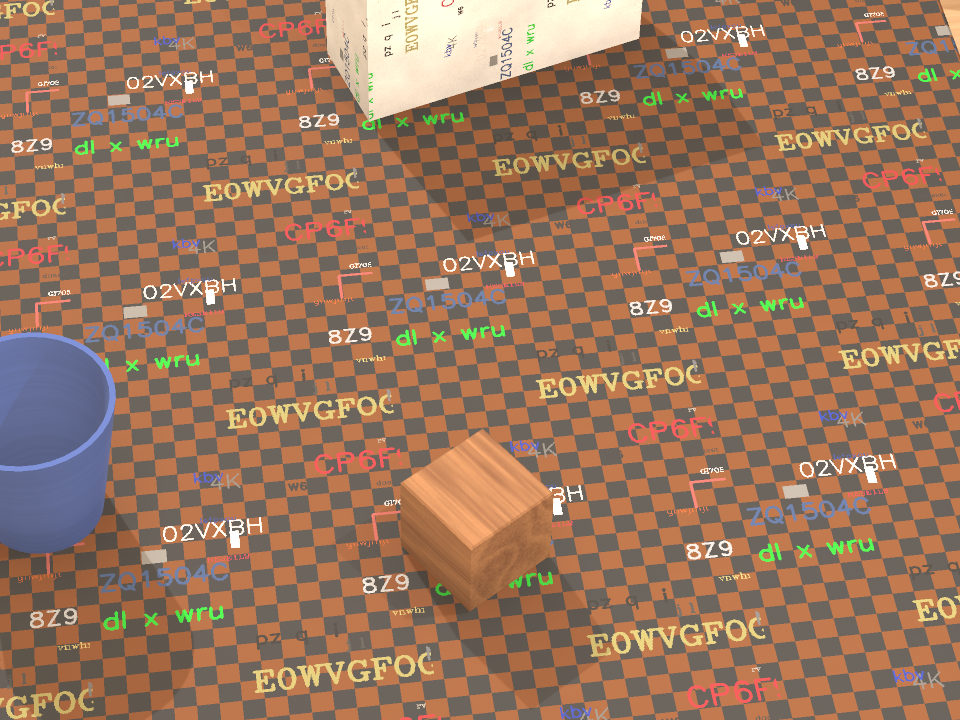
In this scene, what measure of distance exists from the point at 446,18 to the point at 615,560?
34.4cm

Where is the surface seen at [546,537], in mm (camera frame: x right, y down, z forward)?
(33, 88, 1324)

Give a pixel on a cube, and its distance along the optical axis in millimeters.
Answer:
(476, 519), 1288 millimeters

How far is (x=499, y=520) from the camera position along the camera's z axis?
1288 millimetres

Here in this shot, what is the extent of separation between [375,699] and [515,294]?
0.269 meters

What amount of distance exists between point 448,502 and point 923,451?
0.862ft

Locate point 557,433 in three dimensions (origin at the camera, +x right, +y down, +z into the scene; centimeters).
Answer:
(4.0, 3.8, 139.1)

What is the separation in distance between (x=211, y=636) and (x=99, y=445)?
0.357ft

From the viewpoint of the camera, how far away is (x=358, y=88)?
5.031ft

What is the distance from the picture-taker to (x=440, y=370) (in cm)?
141.7

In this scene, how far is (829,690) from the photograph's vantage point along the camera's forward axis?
4.237ft

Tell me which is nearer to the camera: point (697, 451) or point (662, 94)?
point (697, 451)

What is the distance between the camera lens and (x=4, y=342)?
131.5 centimetres

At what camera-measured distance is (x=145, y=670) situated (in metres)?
1.292

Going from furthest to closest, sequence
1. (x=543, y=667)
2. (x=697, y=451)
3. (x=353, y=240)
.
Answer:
(x=353, y=240) > (x=697, y=451) > (x=543, y=667)

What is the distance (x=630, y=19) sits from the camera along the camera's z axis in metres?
1.568

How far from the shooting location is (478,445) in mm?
1317

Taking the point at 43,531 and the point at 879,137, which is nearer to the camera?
the point at 43,531
